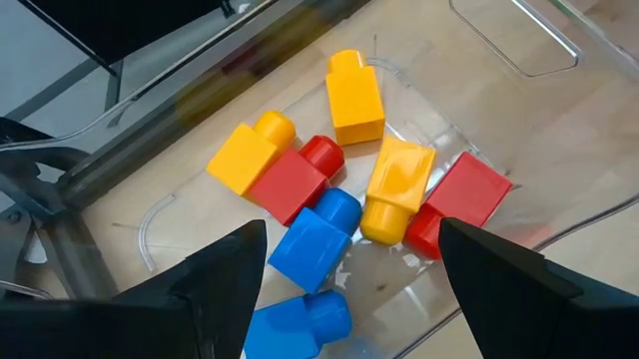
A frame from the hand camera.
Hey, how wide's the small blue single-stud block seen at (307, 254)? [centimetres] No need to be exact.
3 centimetres.
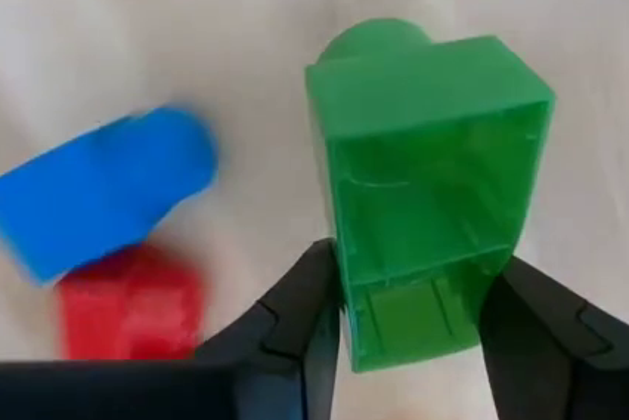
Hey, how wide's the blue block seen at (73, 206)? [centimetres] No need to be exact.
3 centimetres.
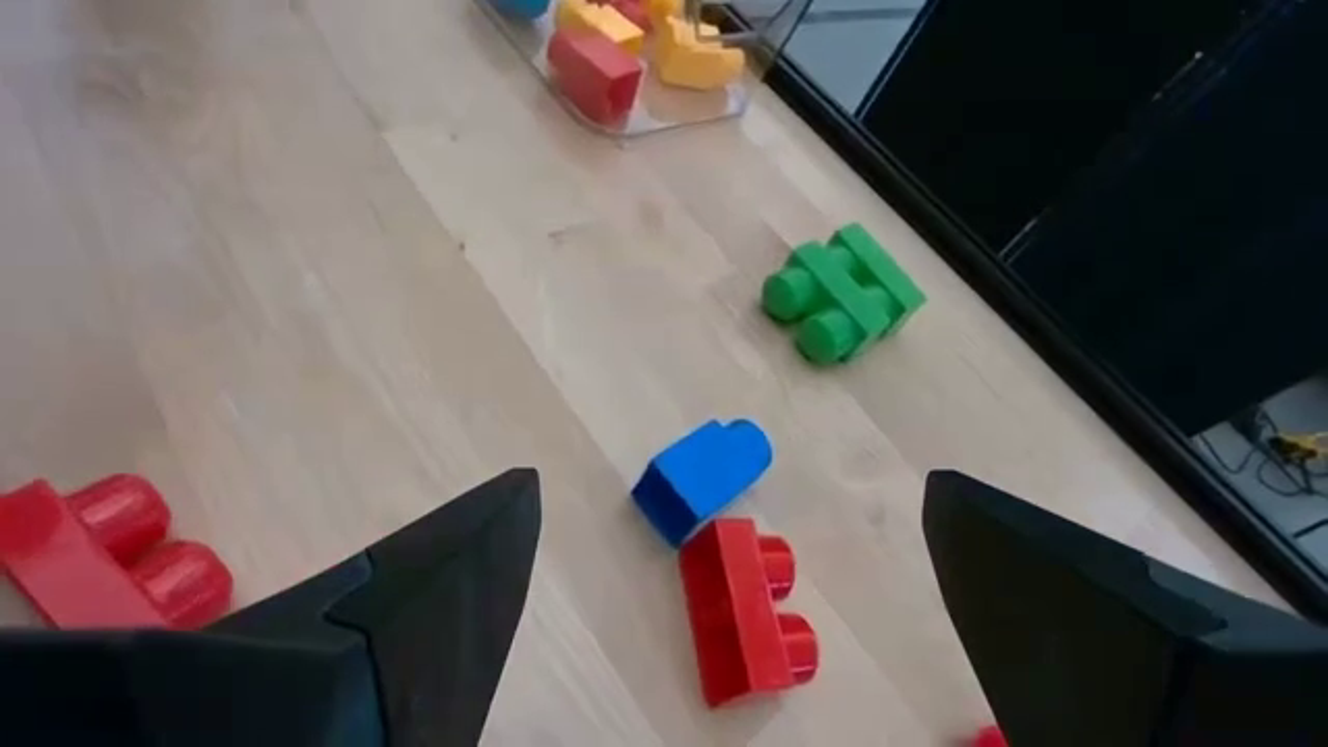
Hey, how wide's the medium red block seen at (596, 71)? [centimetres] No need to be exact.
4 centimetres.
